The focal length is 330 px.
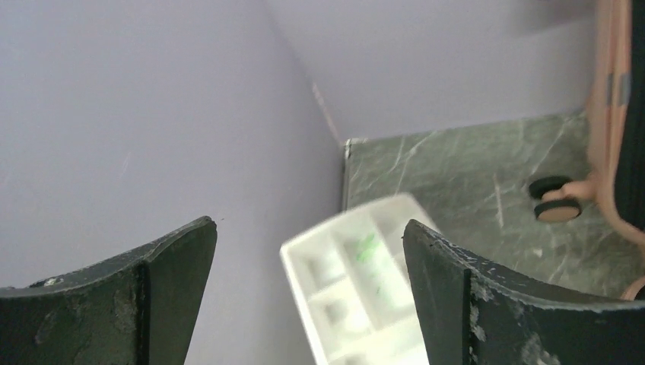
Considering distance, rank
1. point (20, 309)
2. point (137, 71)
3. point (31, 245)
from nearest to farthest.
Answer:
point (20, 309)
point (31, 245)
point (137, 71)

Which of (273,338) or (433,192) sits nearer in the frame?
(273,338)

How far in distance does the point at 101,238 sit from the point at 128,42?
6.17 inches

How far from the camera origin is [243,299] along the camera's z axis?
37.5 cm

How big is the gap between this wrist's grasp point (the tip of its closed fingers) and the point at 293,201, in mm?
371

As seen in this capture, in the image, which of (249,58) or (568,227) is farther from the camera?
(568,227)

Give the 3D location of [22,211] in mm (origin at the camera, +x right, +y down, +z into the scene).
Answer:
(-171, 15, 186)

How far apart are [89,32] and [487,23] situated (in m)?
0.516

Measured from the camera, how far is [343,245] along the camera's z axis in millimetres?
393

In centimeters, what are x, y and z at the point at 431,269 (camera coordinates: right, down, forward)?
(3.7, 2.8, 11.0)

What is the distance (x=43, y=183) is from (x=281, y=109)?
0.349 m

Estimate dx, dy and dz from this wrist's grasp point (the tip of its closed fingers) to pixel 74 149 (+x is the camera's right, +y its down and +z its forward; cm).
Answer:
(-15.9, -4.1, 6.7)

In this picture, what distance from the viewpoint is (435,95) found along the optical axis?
631 mm

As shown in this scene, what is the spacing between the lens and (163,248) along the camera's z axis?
0.102 m

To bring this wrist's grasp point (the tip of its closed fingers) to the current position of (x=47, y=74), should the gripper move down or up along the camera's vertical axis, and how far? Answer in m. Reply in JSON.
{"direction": "up", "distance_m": 0.087}

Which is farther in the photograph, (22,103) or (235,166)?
(235,166)

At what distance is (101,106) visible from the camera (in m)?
0.237

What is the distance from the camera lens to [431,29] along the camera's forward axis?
51.5cm

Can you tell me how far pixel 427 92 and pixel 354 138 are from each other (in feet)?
0.670

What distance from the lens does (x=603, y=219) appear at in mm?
511

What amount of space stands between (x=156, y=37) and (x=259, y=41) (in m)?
0.198

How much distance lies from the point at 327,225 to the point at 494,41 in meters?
0.412

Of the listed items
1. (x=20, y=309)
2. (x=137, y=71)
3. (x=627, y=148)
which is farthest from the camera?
(x=627, y=148)

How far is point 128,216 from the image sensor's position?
25.0cm

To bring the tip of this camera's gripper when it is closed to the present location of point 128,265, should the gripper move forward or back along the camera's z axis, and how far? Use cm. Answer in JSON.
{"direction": "back", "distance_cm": 6.1}

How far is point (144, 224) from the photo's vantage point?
0.859ft

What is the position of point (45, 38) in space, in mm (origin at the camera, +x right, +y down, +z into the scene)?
(-175, -93, 205)
